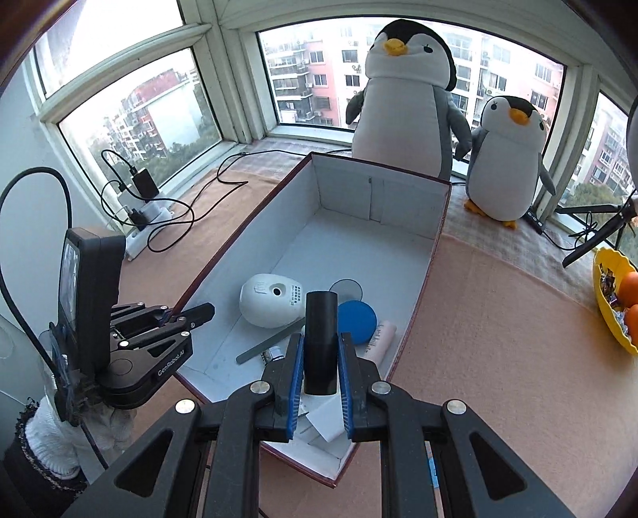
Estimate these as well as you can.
Query: In this image, is the bare tan tabletop seen at (x=499, y=339) over 0.13 m away from the camera? Write 1 for yes and 0 for no.
Result: 1
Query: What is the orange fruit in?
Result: A yellow bowl
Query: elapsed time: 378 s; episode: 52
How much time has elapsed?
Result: The elapsed time is 378 s.
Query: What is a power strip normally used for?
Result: Powering several electrical devices
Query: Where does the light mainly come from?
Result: Daylight comes in through the windows.
Query: The upright black cylinder seen at (x=321, y=339): less than 0.06 m from camera? Write 1 for yes and 0 for no.
Result: 0
